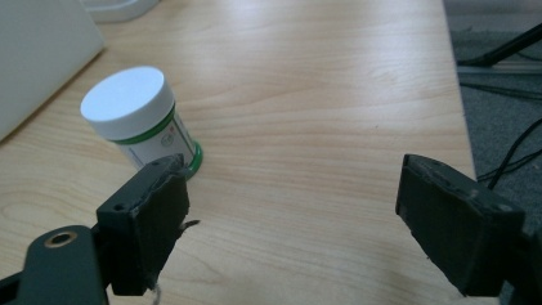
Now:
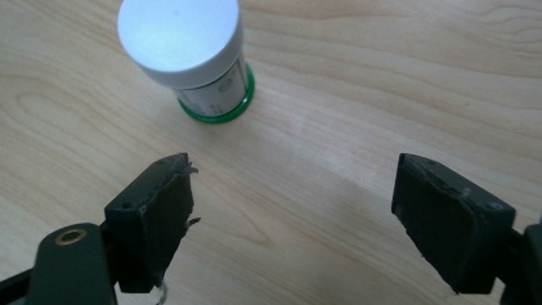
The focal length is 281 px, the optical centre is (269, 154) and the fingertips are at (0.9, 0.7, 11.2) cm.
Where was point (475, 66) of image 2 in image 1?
[374, 102]
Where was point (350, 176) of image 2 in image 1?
[294, 201]
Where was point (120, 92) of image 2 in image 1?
[92, 184]
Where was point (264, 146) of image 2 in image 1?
[212, 195]
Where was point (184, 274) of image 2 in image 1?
out of view
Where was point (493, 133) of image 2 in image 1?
[406, 139]
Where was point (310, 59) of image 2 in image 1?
[246, 128]
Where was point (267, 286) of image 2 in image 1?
out of view
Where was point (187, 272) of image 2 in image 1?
out of view
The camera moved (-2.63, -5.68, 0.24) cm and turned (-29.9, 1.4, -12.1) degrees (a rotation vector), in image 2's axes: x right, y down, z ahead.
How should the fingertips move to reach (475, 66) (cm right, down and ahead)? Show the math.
In image 1: (374, 102)
Lens distortion: small
With the camera's turn undone = (374, 102) rotated by (29.9, -1.4, 12.1) degrees = (421, -49)
Shift in y = -49 - 66 = -115 px
Pixels from centre = -49 - 154 = -203 px
Depth = (focal length * move down - pixels from centre * move ahead) / shift = (281 * (-5.68) - (-203) * 0.24) / (-115) = (-1596.08 - (-48.72)) / (-115) = -1547.36 / (-115) = 13.5 cm
Right of the camera = (x - centre x) * depth / focal length = (475 - 269) * 13.5 / 281 = 9.9 cm
Down from the camera = (y - centre y) * depth / focal length = (66 - 154) * 13.5 / 281 = -4.2 cm
From the fingertips = (right, down, depth) - fingertips = (9.9, -4.2, 13.5) - (0.9, 0.7, 11.2) = (9.0, -4.9, 2.3) cm
Between the fingers? no
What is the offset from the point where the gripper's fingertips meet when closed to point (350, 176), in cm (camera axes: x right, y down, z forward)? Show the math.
In image 1: (294, 201)
Lens distortion: small
With the camera's turn undone = (294, 201) rotated by (29.9, -1.4, 12.1) degrees = (293, 55)
Shift in y = 55 - 176 = -121 px
Pixels from centre = 55 - 154 = -99 px
Depth = (focal length * move down - pixels from centre * move ahead) / shift = (281 * (-5.68) - (-99) * 0.24) / (-121) = (-1596.08 - (-23.76)) / (-121) = -1572.32 / (-121) = 13.0 cm
Right of the camera = (x - centre x) * depth / focal length = (350 - 269) * 13.0 / 281 = 3.7 cm
Down from the camera = (y - centre y) * depth / focal length = (176 - 154) * 13.0 / 281 = 1.0 cm
From the fingertips = (right, down, depth) - fingertips = (3.7, 1.0, 13.0) - (0.9, 0.7, 11.2) = (2.8, 0.3, 1.8) cm
Between the fingers? no
